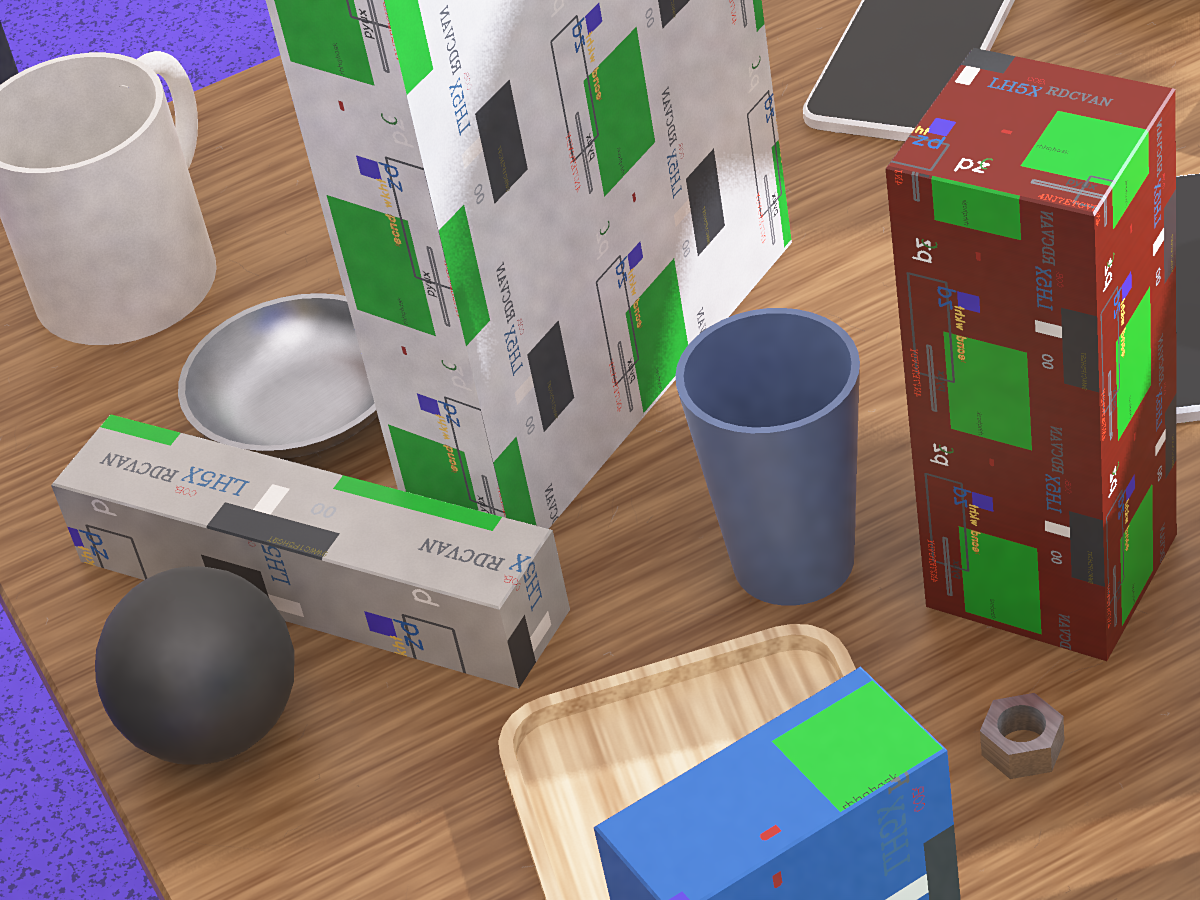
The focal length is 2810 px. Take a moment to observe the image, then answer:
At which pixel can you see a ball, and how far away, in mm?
(194, 665), 994 mm

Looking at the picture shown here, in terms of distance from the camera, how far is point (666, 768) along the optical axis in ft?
3.30

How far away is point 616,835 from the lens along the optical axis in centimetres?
78.3

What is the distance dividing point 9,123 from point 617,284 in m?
0.30

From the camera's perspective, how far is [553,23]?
3.280ft

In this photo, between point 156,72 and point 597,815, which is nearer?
point 597,815

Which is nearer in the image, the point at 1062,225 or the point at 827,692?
the point at 827,692

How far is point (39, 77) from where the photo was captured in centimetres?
122.1

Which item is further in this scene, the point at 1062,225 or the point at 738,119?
the point at 738,119

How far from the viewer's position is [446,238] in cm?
98.3

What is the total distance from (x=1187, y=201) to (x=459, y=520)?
13.82 inches

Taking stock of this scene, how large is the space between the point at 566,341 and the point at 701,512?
0.09 meters

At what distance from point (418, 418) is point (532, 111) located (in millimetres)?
131

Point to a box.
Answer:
[1040,344]

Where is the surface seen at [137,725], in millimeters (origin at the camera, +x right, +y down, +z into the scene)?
(-165, 98, 1004)

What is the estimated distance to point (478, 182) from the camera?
0.99 m

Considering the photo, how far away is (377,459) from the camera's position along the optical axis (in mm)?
1149

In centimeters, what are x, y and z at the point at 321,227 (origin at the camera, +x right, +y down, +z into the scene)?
(-12.5, -10.0, 126.5)

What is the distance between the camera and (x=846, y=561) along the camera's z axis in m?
1.06
